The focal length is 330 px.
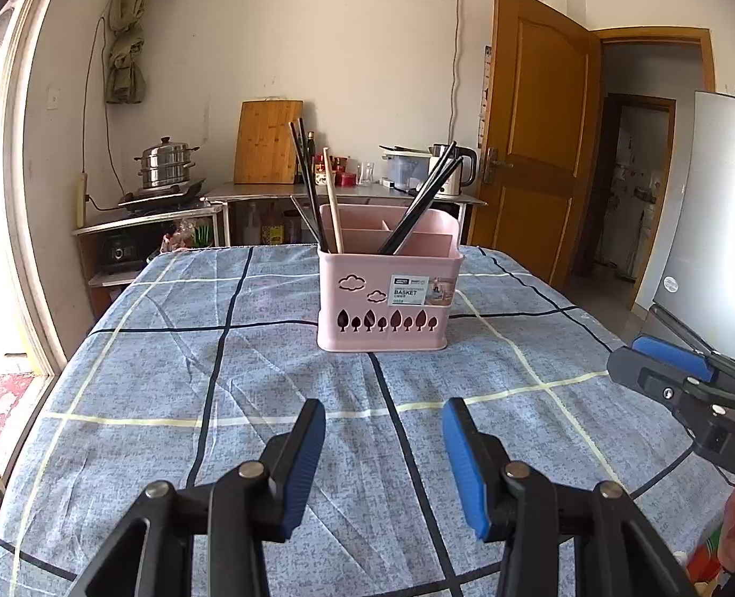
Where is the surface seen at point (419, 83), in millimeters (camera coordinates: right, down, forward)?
(264, -1168, 1485)

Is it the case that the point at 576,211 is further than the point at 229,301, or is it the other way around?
the point at 576,211

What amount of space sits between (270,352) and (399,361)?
13.6 cm

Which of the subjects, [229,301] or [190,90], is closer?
[229,301]

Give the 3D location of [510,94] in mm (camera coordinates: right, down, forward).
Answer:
(669, -1003, 1254)

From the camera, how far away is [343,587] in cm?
13.2

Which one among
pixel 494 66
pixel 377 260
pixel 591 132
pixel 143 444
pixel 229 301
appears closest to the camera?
pixel 143 444

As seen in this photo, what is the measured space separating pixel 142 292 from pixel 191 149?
43.03 inches

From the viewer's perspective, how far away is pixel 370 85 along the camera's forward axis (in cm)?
145.3

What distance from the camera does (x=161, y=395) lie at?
0.257m

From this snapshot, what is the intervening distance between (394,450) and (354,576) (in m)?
0.107

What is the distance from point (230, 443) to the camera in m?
0.223

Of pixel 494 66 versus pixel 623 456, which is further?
pixel 494 66

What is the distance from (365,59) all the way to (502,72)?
69.1 cm

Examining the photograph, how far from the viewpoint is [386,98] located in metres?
1.496

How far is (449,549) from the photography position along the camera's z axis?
0.157m

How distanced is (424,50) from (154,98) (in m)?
1.446

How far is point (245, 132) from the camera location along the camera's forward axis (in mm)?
1395

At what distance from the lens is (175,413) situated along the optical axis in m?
0.240

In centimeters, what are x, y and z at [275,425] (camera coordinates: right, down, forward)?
(-7.6, 10.3, 24.7)

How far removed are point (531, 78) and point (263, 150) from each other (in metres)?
1.385

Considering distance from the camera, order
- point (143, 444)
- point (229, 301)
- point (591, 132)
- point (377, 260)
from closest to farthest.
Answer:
point (143, 444)
point (377, 260)
point (229, 301)
point (591, 132)

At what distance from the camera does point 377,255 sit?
0.310 m
